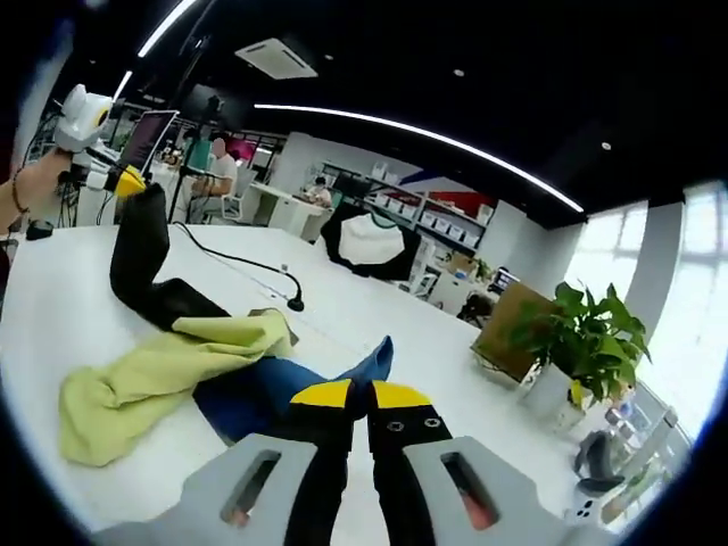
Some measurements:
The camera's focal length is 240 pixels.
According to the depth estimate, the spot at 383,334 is 55 centimetres from the camera.
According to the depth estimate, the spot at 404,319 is 70 centimetres from the camera.
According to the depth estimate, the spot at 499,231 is 438 centimetres from the camera.
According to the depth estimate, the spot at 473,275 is 276 centimetres from the camera.
